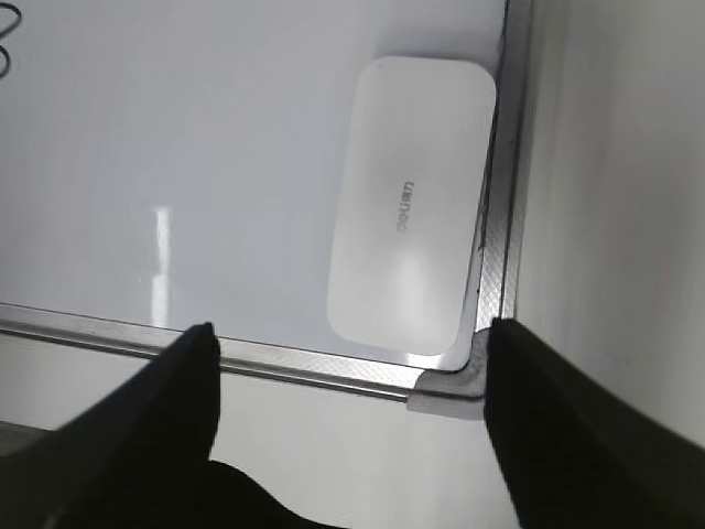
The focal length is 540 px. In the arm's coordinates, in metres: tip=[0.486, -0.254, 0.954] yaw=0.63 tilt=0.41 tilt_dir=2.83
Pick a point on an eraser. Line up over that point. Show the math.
Eraser: pixel (410, 213)
Spot straight below the gripper: (414, 273)
Offset right in the image ≈ -0.002 m
Offset up in the image ≈ 0.028 m
Image right, in the arm's axes = (cos(yaw), sin(yaw)) = (cos(0.63), sin(0.63)) = (0.808, 0.589)
Image up, in the arm's axes = (-sin(yaw), cos(yaw)) = (-0.589, 0.808)
Move = offset right × image right + offset up × image up = -0.002 × (0.808, 0.589) + 0.028 × (-0.589, 0.808) = (-0.018, 0.021) m
Target = tip + move = (0.486, -0.254) + (-0.018, 0.021) = (0.468, -0.233) m
Distance to move = √((-0.018)² + 0.021²) = 0.028 m
Lined up to begin with (within 0.02 m)? 0.028 ≥ 0.02, so no
